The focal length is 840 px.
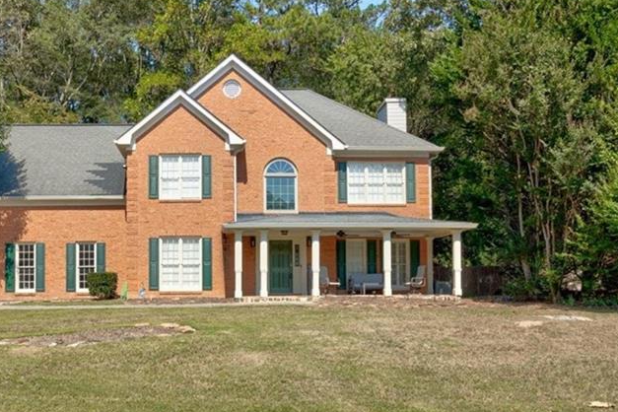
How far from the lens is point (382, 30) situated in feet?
150

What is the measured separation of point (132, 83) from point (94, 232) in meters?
24.4

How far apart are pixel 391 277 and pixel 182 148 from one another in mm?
8649

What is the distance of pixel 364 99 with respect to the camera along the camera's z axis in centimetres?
4178

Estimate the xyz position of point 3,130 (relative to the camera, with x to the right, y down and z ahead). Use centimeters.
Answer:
(-1094, -270, 2925)

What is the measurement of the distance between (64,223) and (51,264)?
151cm

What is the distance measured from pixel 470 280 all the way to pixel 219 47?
19.9 metres

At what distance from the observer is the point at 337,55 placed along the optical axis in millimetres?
44573

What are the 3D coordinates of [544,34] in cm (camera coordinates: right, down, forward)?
(746, -545, 2743)

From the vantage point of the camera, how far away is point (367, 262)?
30025 millimetres

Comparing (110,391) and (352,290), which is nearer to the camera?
(110,391)

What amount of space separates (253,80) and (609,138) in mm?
11961

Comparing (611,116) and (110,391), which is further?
(611,116)

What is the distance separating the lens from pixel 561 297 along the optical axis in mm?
28221

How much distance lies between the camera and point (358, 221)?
27.1 meters

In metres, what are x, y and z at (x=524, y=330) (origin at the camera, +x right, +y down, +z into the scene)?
(4.05, 2.35, 16.42)

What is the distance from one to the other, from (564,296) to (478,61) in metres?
8.29

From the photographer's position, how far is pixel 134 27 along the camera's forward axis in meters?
50.7

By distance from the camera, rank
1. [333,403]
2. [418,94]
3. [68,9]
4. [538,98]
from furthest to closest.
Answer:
[68,9]
[418,94]
[538,98]
[333,403]

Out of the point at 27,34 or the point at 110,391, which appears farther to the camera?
the point at 27,34

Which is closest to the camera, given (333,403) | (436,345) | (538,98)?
(333,403)

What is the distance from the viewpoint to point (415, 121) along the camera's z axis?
4207 centimetres

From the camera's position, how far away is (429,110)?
136ft
